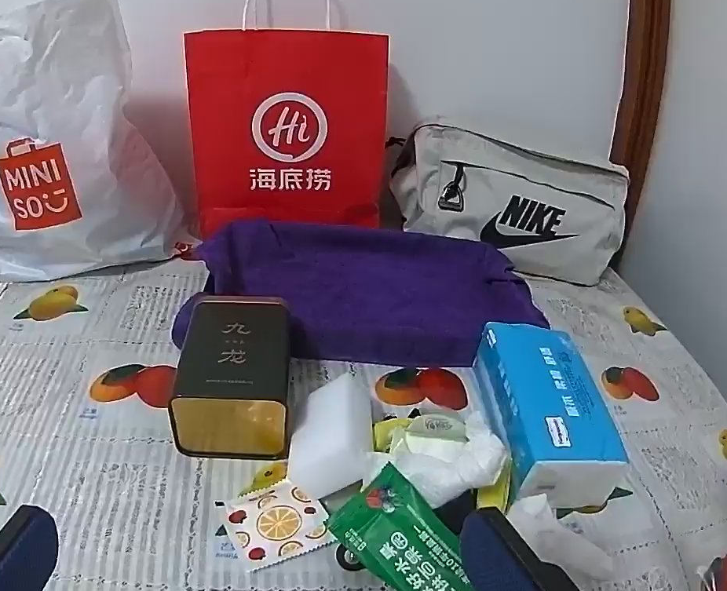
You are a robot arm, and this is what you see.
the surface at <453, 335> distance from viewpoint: 17 inches
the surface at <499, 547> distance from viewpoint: 3 inches
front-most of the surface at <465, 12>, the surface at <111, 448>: The surface at <111, 448>
